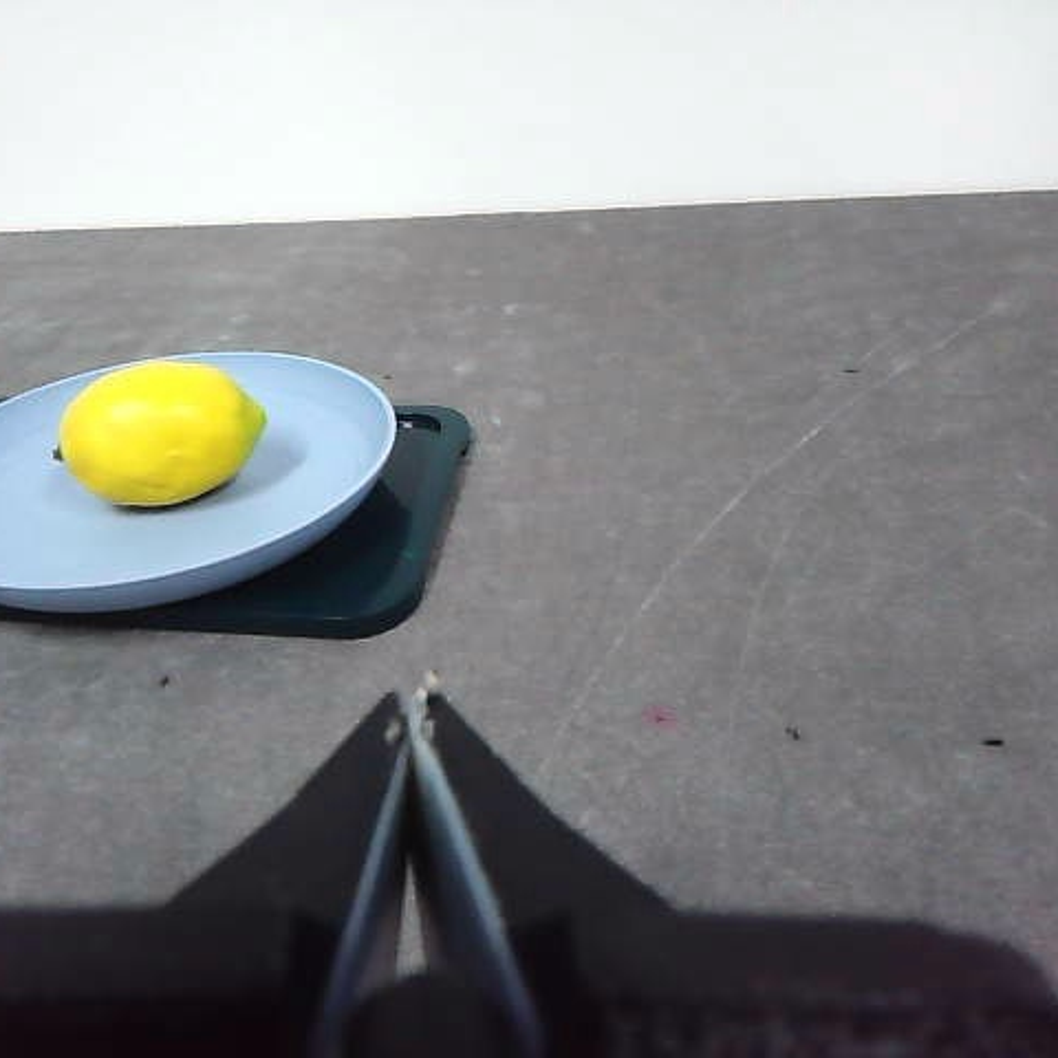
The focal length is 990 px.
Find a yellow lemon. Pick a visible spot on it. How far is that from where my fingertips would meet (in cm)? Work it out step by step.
Where the fingertips would meet: pixel (420, 764), depth ≈ 12.3 cm
Yellow lemon: pixel (157, 430), depth ≈ 38.5 cm
Forward = object depth - fingertip depth = 38.5 - 12.3 = 26.2 cm
Right of the fingertips ≈ -10.0 cm
Down from the fingertips ≈ -6.7 cm
Total distance = √(forward² + right² + down²) = √(26.2² + (-10.0)² + (-6.7)²) = 28.8 cm
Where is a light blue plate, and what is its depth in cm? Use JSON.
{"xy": [1, 523], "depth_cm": 41.4}
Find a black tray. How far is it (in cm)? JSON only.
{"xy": [347, 589], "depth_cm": 36.2}
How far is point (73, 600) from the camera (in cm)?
34.3
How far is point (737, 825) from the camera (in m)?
0.267
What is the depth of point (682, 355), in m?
0.522
